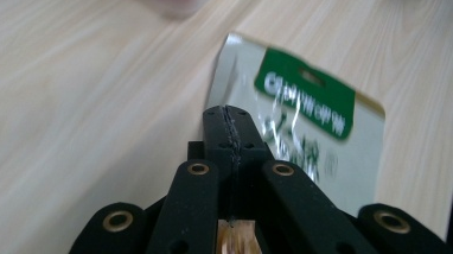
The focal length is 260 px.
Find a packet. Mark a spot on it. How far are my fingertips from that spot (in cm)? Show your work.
Where the fingertips would meet: at (223, 128), depth: about 11.4 cm
Packet: at (319, 121), depth: about 17.1 cm
Forward = object depth - fingertip depth = 17.1 - 11.4 = 5.7 cm
Right of the fingertips: about 6.9 cm
Down from the fingertips: about -0.1 cm
Distance = sqrt(forward^2 + right^2 + down^2) = sqrt(5.7^2 + 6.9^2 + (-0.1)^2) = 9.0 cm
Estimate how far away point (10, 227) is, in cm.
12.2
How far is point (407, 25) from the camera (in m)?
0.236
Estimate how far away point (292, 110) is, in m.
0.169
